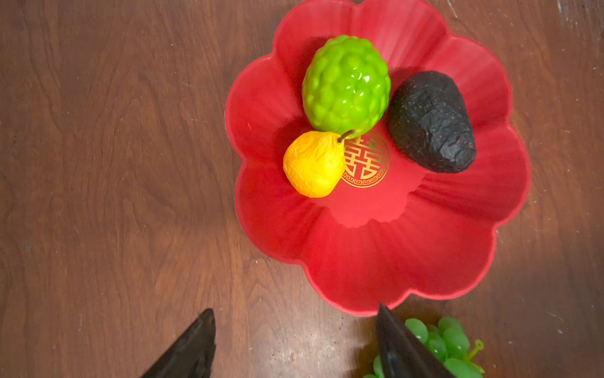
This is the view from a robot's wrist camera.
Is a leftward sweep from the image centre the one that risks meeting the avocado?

no

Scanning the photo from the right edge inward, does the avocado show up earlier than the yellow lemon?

yes

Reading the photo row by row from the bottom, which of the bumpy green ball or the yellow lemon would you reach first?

the yellow lemon

